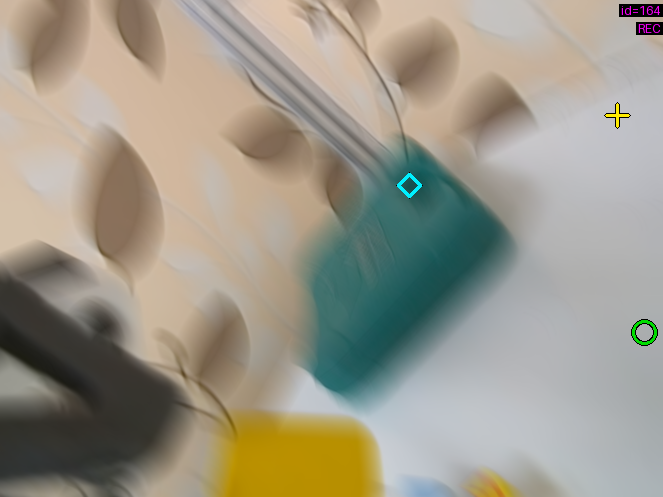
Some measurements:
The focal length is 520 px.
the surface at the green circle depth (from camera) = 265 millimetres
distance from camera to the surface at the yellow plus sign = 404 millimetres
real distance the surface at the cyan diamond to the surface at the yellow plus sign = 194 millimetres
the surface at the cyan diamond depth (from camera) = 551 millimetres
